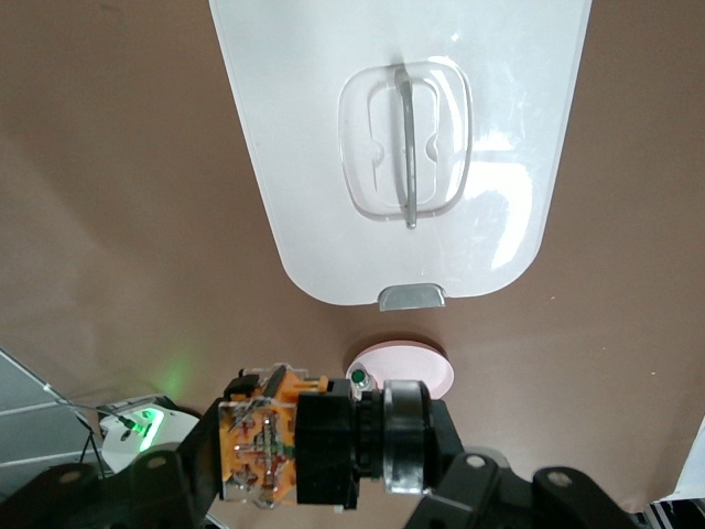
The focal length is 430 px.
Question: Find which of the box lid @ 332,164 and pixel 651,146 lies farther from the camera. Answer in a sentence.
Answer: Seen from the camera, of the box lid @ 332,164 and pixel 651,146 the further one is pixel 651,146.

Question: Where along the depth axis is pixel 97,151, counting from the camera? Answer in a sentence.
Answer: The estimated depth of pixel 97,151 from the camera is 49.0 centimetres.

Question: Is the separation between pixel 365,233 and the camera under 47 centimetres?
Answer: Yes

